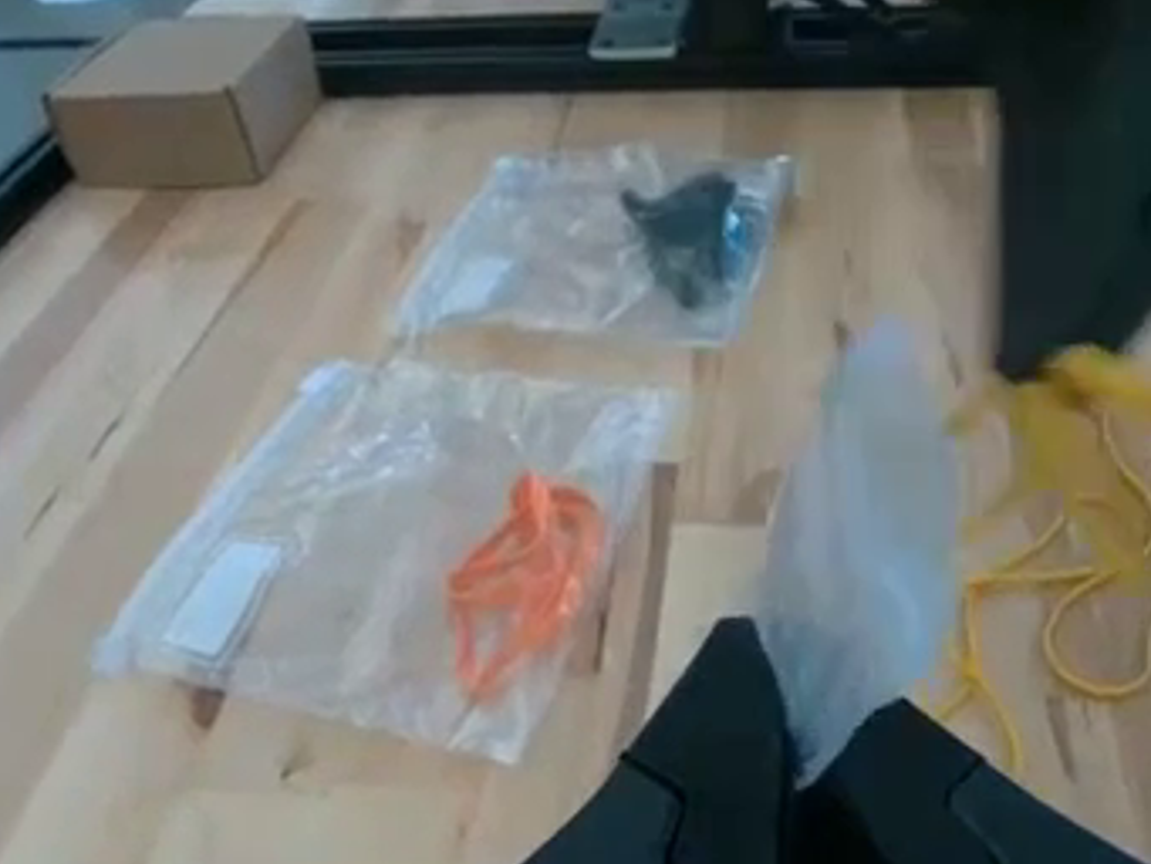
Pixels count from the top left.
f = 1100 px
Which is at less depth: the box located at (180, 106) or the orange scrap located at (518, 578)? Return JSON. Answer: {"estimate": "orange scrap"}
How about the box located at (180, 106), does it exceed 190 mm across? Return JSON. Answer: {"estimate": false}
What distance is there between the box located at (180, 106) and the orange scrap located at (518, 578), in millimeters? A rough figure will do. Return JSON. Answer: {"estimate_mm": 357}
